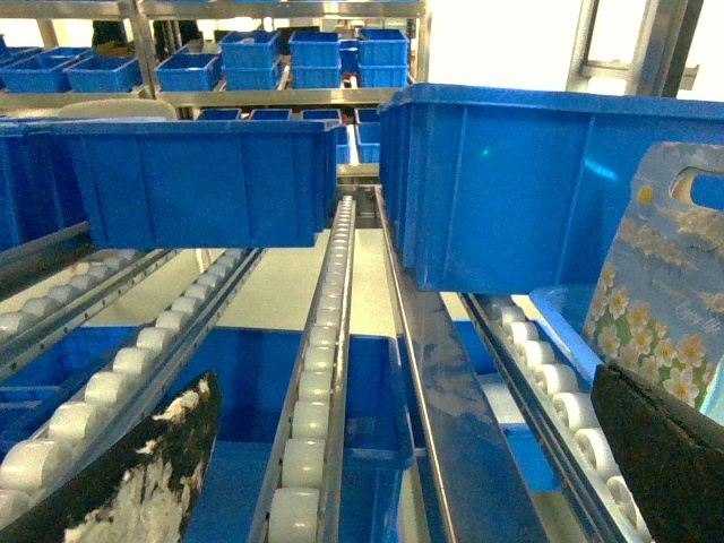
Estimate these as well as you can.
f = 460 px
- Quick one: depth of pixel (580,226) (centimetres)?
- 39.0 cm
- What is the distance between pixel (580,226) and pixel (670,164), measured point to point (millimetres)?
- 115 mm
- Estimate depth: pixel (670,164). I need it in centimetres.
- 27.8 cm
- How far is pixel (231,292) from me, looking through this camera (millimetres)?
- 573 mm
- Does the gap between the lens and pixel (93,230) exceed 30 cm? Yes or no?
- Yes
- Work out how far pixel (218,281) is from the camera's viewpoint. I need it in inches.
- 21.3 in
